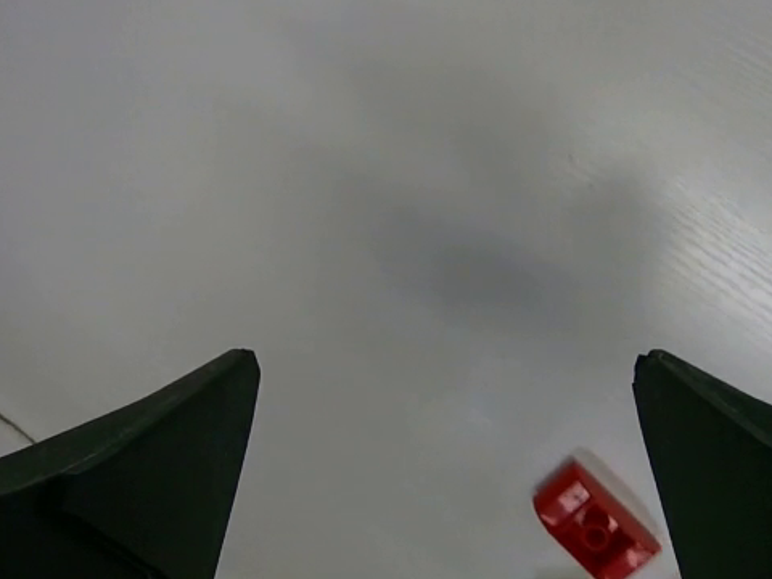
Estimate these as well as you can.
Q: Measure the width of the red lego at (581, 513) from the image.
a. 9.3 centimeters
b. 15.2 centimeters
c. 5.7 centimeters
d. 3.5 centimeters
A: d.
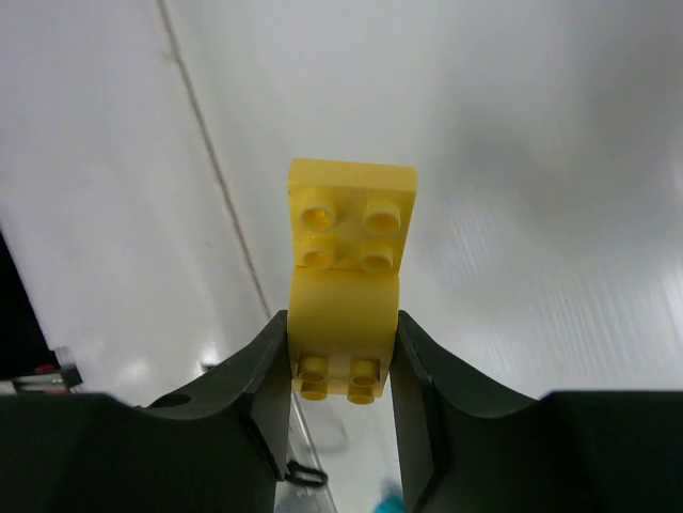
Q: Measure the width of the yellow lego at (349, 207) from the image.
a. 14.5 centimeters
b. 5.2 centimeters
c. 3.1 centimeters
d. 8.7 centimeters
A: c.
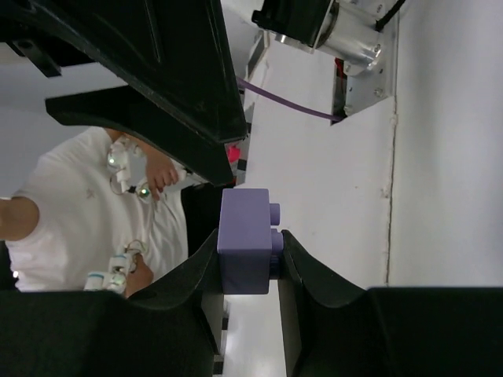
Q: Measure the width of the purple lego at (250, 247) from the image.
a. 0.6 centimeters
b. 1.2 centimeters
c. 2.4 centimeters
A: c.
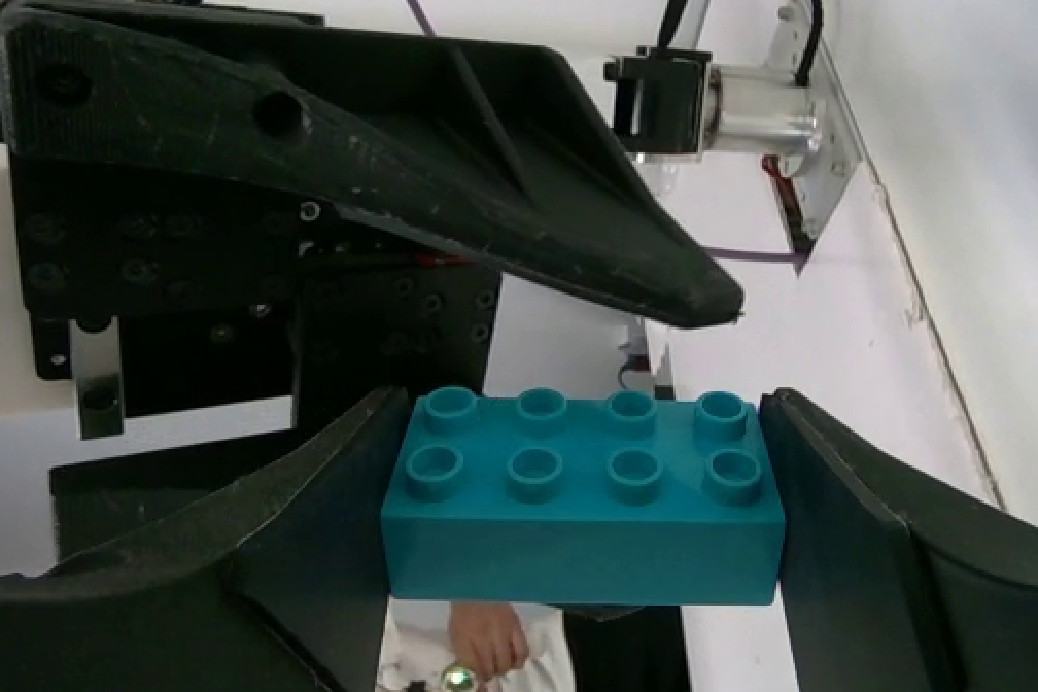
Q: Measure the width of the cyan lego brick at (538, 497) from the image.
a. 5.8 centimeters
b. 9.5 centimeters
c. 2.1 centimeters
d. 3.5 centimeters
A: d.
